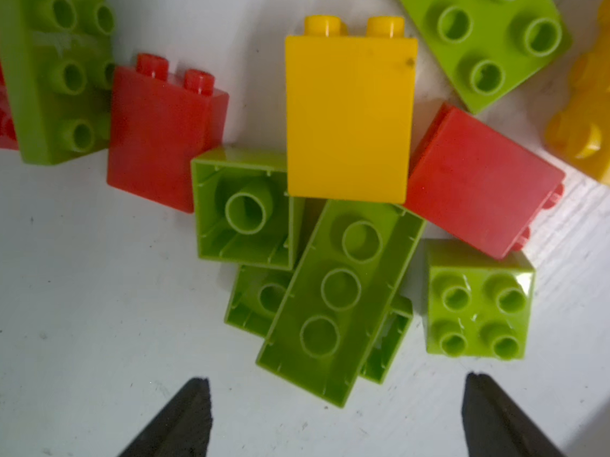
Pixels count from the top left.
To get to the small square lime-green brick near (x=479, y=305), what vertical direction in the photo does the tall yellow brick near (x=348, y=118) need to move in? down
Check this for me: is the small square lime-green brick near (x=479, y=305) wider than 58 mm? no
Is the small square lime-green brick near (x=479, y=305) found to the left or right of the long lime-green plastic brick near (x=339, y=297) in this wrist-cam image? right
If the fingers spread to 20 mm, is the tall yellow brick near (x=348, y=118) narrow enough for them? no
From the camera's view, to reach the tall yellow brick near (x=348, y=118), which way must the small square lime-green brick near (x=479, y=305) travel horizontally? left
